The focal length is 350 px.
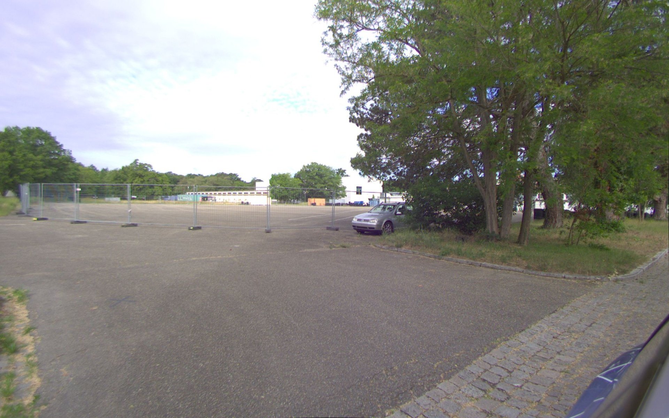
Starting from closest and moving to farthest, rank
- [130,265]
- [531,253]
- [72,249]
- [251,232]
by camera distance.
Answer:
[130,265] → [531,253] → [72,249] → [251,232]

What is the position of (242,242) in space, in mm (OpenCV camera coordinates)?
(-3010, 1228, 11870)

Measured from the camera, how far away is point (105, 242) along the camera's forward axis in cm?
1086

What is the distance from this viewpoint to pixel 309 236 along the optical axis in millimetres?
14100

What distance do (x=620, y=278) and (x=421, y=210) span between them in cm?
634

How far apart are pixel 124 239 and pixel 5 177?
6352 cm

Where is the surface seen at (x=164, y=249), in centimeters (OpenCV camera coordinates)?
(-470, 122, 983)

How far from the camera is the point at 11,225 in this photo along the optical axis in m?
15.7

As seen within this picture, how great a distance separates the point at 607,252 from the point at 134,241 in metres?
14.2

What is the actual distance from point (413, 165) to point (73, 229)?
17351mm

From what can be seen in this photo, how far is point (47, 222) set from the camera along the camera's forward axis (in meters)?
17.8

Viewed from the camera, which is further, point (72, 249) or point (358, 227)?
point (358, 227)

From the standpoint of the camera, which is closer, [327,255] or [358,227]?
[327,255]

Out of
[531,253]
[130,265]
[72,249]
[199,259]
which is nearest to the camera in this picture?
[130,265]

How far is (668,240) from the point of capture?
14.6 metres

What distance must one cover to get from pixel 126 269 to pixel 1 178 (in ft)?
226

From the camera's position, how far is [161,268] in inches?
285

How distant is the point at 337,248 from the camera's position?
1103cm

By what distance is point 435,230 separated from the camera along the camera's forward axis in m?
12.5

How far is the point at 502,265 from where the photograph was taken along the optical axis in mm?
8405

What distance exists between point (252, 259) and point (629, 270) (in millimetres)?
8929

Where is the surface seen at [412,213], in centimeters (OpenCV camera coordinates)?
(320, 32, 1341)

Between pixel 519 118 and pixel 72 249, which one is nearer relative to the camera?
pixel 72 249
